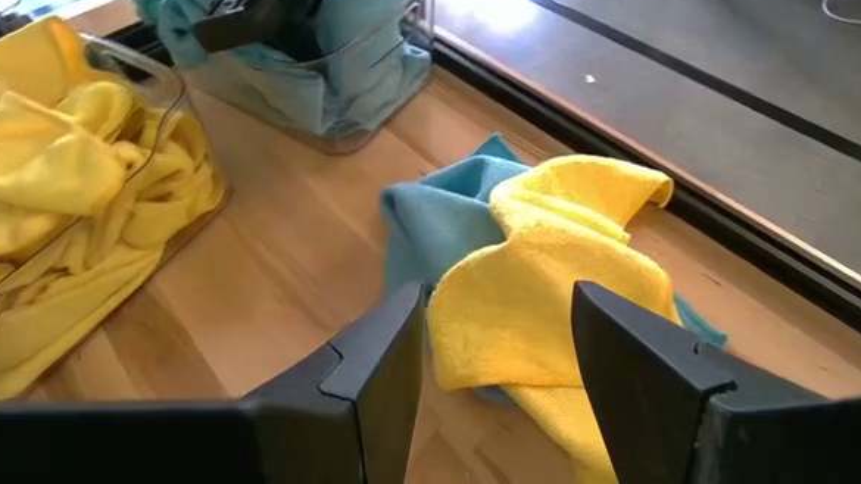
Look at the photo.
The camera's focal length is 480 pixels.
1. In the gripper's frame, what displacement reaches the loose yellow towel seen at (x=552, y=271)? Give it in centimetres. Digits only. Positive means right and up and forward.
[4, -6, 14]
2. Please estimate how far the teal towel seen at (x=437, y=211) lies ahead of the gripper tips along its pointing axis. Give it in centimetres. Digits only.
20
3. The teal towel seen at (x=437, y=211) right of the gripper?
no
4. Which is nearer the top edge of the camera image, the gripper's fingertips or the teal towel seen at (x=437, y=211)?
the teal towel seen at (x=437, y=211)
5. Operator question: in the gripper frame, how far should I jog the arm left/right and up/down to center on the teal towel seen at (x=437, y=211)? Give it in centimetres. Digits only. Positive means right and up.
[-3, -5]
